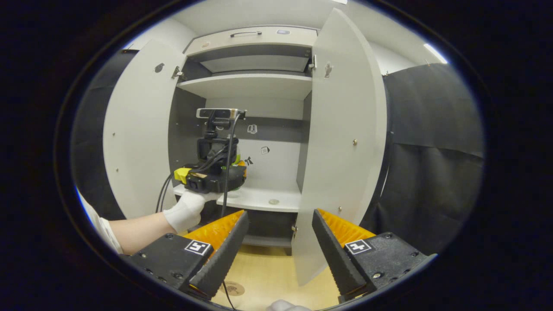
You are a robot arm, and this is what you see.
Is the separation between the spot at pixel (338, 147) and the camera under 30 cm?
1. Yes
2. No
1

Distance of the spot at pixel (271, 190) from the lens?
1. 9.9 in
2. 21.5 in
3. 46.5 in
2

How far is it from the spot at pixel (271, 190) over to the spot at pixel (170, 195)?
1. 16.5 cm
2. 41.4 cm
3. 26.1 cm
2

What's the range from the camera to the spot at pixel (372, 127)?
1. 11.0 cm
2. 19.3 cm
1

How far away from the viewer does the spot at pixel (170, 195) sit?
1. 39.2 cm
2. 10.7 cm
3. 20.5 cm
1

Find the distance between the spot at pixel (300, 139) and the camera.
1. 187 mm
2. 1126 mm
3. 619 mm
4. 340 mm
3

